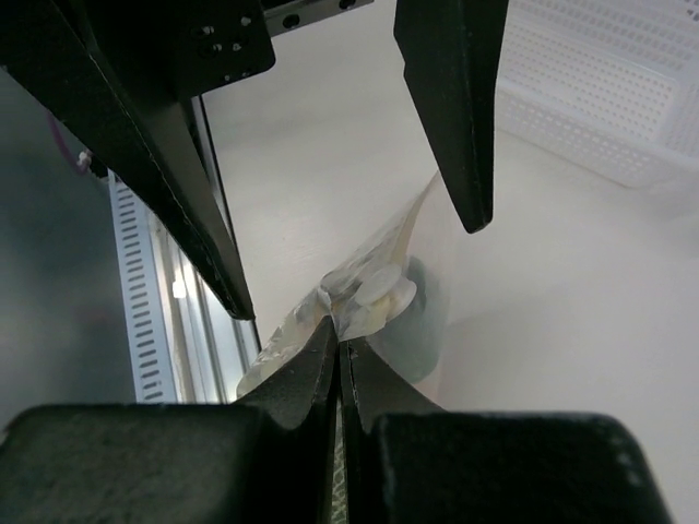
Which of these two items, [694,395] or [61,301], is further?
[61,301]

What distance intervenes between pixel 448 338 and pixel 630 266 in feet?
0.74

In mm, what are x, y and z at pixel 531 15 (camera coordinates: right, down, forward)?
(256, -351, 595)

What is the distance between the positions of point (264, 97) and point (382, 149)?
0.18 metres

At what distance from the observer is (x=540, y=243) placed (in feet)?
1.59

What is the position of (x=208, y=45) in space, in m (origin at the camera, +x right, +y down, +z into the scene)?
(-0.043, -0.068, 0.130)

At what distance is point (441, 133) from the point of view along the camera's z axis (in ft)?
0.44

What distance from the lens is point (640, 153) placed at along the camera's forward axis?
0.42 metres

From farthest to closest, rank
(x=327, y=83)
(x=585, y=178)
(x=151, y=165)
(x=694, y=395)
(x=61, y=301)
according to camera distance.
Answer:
(x=327, y=83), (x=585, y=178), (x=61, y=301), (x=694, y=395), (x=151, y=165)

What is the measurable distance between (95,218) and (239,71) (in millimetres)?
449

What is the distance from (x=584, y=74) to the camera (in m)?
0.57

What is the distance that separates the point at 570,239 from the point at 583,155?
9.8 cm

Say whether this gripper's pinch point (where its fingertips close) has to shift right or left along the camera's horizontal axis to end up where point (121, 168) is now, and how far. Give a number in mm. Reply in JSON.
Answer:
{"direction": "left", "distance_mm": 49}

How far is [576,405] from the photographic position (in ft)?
1.38

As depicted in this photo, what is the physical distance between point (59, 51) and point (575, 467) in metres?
0.11

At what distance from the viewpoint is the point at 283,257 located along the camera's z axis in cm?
48.4

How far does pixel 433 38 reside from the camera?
4.60 inches

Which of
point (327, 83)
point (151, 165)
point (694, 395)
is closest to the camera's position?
point (151, 165)

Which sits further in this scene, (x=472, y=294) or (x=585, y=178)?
(x=585, y=178)

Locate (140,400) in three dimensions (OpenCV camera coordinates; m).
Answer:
(-0.211, 0.136, 0.429)

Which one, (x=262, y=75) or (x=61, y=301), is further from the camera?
(x=262, y=75)

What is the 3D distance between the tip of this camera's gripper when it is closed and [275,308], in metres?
0.32

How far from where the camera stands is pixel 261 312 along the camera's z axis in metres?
0.46

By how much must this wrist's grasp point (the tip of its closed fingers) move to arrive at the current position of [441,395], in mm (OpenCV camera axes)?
(96, 110, 277)

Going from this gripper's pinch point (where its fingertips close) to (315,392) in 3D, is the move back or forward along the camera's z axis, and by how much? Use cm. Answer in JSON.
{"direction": "back", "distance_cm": 6.5}

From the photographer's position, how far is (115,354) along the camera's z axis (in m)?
0.45

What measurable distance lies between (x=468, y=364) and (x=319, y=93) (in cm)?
39.2
